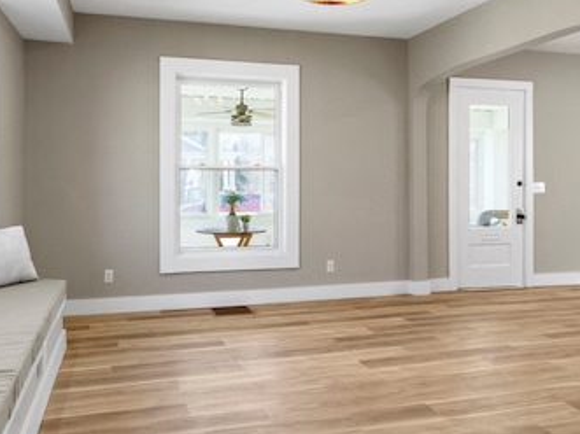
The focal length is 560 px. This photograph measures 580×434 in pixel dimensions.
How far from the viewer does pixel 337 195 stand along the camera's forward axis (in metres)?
5.57

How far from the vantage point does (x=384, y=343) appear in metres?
4.11

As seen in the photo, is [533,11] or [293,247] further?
[293,247]

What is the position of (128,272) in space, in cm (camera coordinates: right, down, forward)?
(-143, 48, 502)

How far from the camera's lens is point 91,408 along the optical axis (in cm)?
293

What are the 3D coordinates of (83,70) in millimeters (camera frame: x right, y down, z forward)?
(-1808, -1280, 4771)

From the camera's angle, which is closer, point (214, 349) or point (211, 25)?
point (214, 349)

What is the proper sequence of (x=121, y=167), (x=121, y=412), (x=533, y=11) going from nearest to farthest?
(x=121, y=412), (x=533, y=11), (x=121, y=167)

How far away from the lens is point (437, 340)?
13.8 feet

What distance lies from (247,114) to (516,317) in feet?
9.79

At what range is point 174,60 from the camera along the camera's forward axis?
195 inches

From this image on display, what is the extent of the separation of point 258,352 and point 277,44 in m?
2.89

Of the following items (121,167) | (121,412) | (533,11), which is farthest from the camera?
(121,167)

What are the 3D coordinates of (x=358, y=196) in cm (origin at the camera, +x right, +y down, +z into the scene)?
(67, -21, 564)

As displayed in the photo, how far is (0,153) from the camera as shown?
388 centimetres

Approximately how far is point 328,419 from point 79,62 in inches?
143

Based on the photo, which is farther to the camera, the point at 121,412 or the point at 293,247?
the point at 293,247

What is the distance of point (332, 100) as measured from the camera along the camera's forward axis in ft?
17.9

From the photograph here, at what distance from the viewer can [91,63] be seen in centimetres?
478

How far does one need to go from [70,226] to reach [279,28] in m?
2.62

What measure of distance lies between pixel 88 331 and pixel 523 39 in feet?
12.7

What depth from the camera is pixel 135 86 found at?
16.0 feet

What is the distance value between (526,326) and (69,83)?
4.29 meters
